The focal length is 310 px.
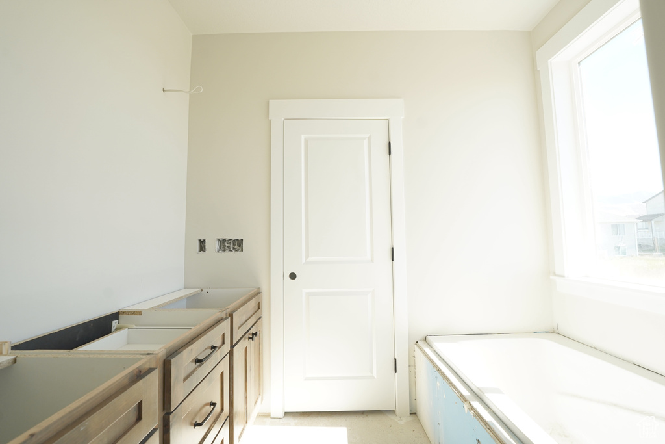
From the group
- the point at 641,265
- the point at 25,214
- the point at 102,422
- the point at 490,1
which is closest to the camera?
the point at 102,422

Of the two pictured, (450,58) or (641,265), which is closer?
(641,265)

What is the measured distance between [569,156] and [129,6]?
2.77 meters

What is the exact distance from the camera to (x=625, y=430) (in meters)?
1.24

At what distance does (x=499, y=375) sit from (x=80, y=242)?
2.22 meters

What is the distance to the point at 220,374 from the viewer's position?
1.40 m

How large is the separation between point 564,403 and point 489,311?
700mm

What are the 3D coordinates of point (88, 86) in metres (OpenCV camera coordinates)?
(-1.05, -0.58, 1.32)

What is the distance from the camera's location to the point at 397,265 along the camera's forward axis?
83.7 inches

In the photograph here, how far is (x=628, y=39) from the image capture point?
5.49 ft

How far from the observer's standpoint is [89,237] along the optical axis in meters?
1.33

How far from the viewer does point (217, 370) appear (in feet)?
4.43

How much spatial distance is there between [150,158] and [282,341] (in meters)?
1.41

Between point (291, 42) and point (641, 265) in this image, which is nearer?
point (641, 265)

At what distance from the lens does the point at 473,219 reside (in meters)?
2.18

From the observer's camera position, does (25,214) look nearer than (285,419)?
Yes

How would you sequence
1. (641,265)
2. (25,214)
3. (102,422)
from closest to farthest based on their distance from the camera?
(102,422) → (25,214) → (641,265)

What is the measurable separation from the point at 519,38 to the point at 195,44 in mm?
2405

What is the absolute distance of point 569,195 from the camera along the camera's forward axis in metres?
2.05

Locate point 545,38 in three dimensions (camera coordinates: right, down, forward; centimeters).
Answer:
(149, -129, 215)

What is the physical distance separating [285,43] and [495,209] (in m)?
1.95

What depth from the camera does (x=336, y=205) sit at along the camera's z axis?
2160mm

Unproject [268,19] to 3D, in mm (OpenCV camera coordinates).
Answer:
(-445, -1408, 2127)
